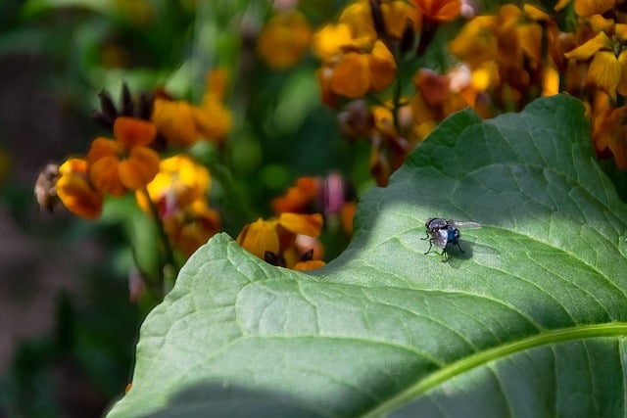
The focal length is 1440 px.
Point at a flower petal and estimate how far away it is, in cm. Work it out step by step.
Pixel: (78, 190)
Endpoints: (66, 162), (92, 218)
Apparent size = √((92 - 66)² + (218 - 162)²) = 62 px
Actual size ≈ 1.6 cm
Distance from the camera = focal length · actual size / apparent size = 1440 · 1.6 / 62 = 37.2 cm
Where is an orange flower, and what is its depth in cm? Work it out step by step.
Pixel: (279, 236)
Endpoints: (240, 245), (321, 224)
Apparent size = √((321 - 240)² + (245 - 224)²) = 84 px
Actual size ≈ 2.0 cm
Distance from the camera = focal length · actual size / apparent size = 1440 · 2.0 / 84 = 34.3 cm
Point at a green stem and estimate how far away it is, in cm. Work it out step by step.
Pixel: (165, 244)
Endpoints: (144, 187), (164, 294)
Apparent size = √((164 - 144)² + (294 - 187)²) = 109 px
Actual size ≈ 2.8 cm
Distance from the camera = focal length · actual size / apparent size = 1440 · 2.8 / 109 = 37.0 cm
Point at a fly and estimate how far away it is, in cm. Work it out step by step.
Pixel: (445, 233)
Endpoints: (423, 239), (480, 225)
Apparent size = √((480 - 423)² + (239 - 225)²) = 59 px
Actual size ≈ 1.2 cm
Distance from the camera = focal length · actual size / apparent size = 1440 · 1.2 / 59 = 29.3 cm
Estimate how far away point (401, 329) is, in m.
0.28
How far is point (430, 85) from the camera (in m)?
0.37
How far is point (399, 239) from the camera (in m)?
0.31
